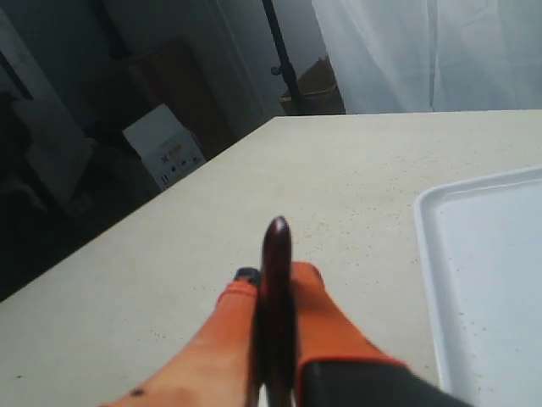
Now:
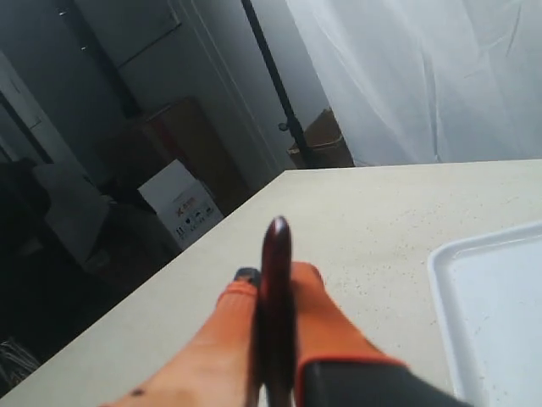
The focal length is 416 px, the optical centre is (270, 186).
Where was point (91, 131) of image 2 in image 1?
[76, 72]
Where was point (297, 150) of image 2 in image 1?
[289, 98]
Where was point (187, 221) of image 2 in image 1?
[173, 169]
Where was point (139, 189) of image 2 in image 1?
[123, 132]
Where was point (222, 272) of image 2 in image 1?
[203, 211]
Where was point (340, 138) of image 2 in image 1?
[334, 87]
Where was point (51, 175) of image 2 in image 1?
[32, 113]
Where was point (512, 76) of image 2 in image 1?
[518, 24]
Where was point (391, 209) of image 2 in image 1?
[381, 155]
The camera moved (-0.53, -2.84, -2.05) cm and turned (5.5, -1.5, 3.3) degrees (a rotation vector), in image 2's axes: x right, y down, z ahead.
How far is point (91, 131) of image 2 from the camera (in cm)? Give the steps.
In image 1: (76, 72)
Lens distortion: small
With the camera's turn undone = (76, 72) rotated by (-5.5, 1.5, -3.3) degrees = (88, 126)
Parallax in y = 126 - 131 = -5 px, too small to triangulate
Depth ≈ 228.5 cm
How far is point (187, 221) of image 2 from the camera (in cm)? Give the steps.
In image 1: (173, 169)
Lens distortion: small
With the camera's turn undone = (173, 169) rotated by (-5.5, 1.5, -3.3) degrees = (185, 214)
Parallax in y = 214 - 221 = -7 px, too small to triangulate
Depth ≈ 150.1 cm
